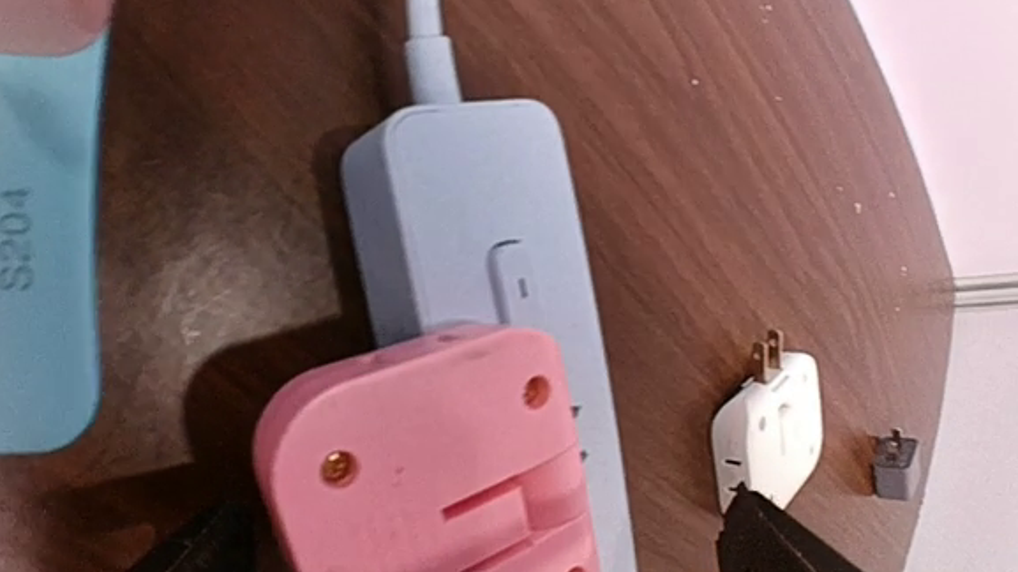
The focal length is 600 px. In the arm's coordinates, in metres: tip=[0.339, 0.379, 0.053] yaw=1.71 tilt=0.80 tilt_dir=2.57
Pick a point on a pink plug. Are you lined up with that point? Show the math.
Pink plug: pixel (419, 488)
Going straight down, the gripper lands at: (487, 539)
Gap right in the picture ≈ -0.014 m
Gap up in the picture ≈ 0.012 m
Picture right, in the arm's axes = (cos(yaw), sin(yaw)) = (cos(1.71), sin(1.71)) = (-0.139, 0.990)
Picture up, in the arm's axes = (-sin(yaw), cos(yaw)) = (-0.990, -0.139)
Move = gap right × picture right + gap up × picture up = -0.014 × (-0.139, 0.990) + 0.012 × (-0.990, -0.139) = (-0.010, -0.016) m
Goal = tip + move = (0.339, 0.379) + (-0.010, -0.016) = (0.329, 0.363) m
Distance to move = √((-0.010)² + (-0.016)²) = 0.019 m
Lined up (within 0.02 m)? 0.019 < 0.02, so yes
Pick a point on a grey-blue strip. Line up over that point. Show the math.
Grey-blue strip: pixel (450, 205)
Going straight down, the gripper lands at: (487, 539)
Gap right in the picture ≈ 0.000 m
Gap up in the picture ≈ 0.060 m
Picture right, in the arm's axes = (cos(yaw), sin(yaw)) = (cos(1.71), sin(1.71)) = (-0.139, 0.990)
Picture up, in the arm's axes = (-sin(yaw), cos(yaw)) = (-0.990, -0.139)
Move = gap right × picture right + gap up × picture up = 0.000 × (-0.139, 0.990) + 0.060 × (-0.990, -0.139) = (-0.059, -0.008) m
Goal = tip + move = (0.339, 0.379) + (-0.059, -0.008) = (0.280, 0.371) m
Distance to move = √((-0.059)² + (-0.008)²) = 0.060 m
Lined up before the move (within 0.02 m)? 0.060 ≥ 0.02, so no
